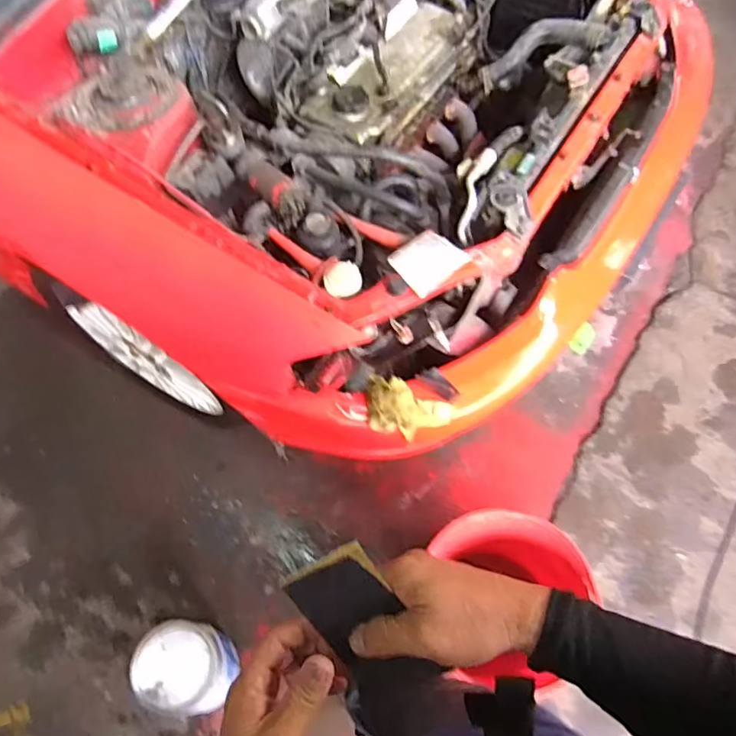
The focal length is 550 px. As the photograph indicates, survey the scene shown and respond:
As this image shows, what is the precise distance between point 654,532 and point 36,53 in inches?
63.86

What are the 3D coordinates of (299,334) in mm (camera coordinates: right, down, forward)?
(-114, -53, 893)

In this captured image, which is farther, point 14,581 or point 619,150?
point 14,581

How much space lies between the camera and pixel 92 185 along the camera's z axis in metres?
0.867

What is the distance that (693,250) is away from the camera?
1640 millimetres

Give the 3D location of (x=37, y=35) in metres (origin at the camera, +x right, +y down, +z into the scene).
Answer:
(-0.570, -0.568, 0.956)

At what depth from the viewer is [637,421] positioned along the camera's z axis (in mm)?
1435

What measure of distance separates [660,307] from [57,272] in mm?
1510

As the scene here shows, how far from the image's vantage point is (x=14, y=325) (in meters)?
1.614

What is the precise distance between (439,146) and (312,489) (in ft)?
2.795

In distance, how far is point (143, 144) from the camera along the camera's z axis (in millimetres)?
893

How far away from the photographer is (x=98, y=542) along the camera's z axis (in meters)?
1.317

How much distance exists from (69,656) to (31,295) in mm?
865

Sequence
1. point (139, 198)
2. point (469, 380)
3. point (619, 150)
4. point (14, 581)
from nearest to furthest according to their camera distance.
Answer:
point (139, 198), point (469, 380), point (619, 150), point (14, 581)

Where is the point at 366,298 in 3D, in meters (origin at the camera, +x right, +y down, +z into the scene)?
(-0.006, -0.109, 0.890)

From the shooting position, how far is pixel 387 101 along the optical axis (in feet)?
3.430

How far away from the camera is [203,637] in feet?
3.507

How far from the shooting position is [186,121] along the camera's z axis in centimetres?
93.7

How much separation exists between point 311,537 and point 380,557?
0.589 feet

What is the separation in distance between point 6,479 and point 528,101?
1.640m

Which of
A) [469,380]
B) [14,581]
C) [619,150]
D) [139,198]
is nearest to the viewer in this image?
[139,198]

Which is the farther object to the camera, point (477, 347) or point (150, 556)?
point (150, 556)
